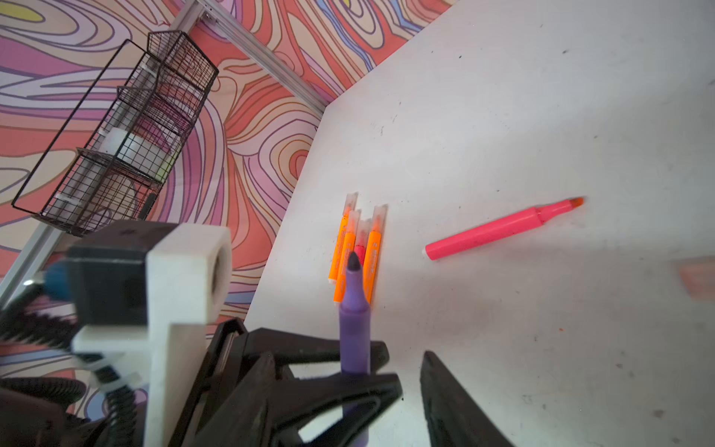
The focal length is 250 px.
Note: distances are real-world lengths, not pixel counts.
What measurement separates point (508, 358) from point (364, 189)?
282 mm

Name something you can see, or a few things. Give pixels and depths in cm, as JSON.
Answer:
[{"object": "uncapped pink pen", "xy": [503, 228], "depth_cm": 19.9}]

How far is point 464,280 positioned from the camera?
21.9cm

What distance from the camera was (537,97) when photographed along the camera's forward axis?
0.769 ft

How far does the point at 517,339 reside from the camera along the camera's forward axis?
0.570 feet

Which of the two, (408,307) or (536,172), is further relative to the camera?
(408,307)

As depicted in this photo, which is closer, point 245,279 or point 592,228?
point 592,228

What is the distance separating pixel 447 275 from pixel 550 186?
0.343ft

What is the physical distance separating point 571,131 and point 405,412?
0.837 ft

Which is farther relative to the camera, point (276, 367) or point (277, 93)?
point (277, 93)

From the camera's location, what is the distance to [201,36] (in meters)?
0.612

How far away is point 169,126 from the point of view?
545 mm

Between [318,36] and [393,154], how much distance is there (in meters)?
0.415

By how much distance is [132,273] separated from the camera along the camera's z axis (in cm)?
8.3

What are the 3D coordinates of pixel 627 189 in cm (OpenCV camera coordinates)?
(18.3, -2.0, 16.1)

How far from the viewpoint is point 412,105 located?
15.43 inches

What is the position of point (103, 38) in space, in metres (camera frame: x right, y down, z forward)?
(-0.485, -0.350, 0.506)

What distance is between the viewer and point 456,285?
0.223 m
